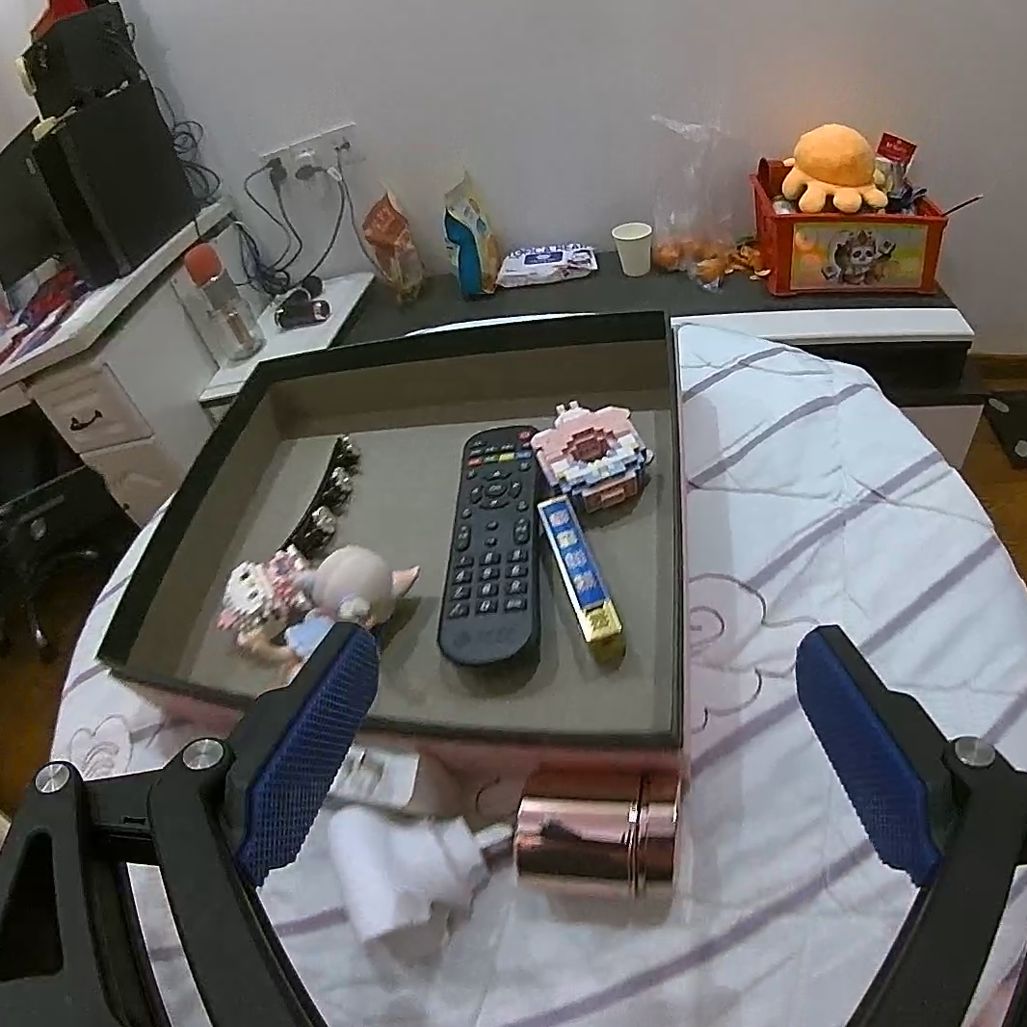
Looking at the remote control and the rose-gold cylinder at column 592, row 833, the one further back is the remote control.
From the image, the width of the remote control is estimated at 1.6 inches.
